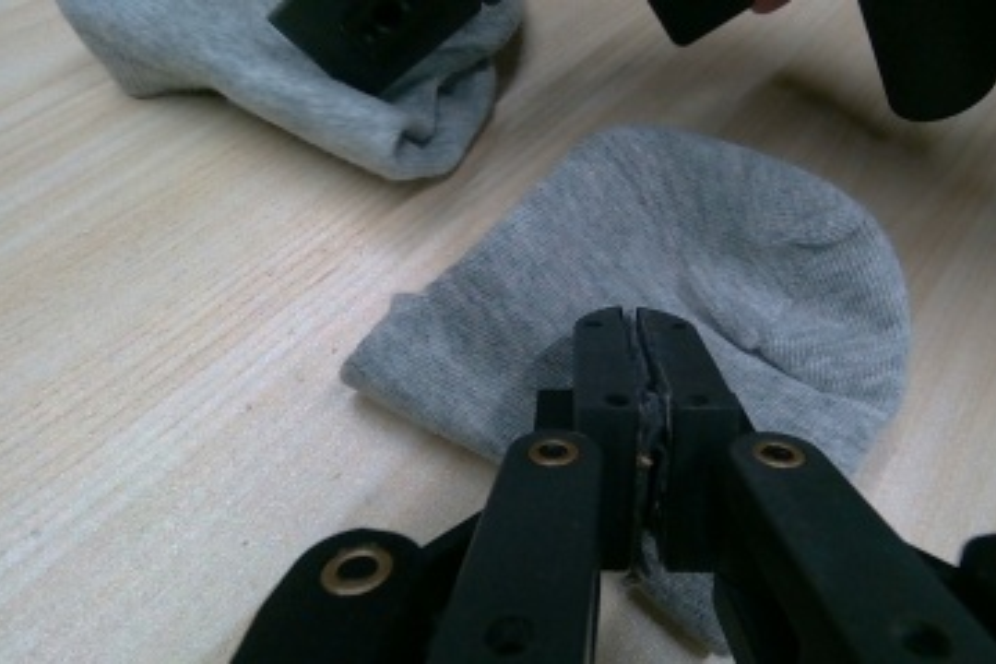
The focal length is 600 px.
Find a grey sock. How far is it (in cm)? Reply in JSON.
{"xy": [673, 225], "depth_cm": 13.1}
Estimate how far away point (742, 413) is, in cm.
7.6
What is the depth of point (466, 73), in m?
0.14
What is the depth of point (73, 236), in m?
0.12
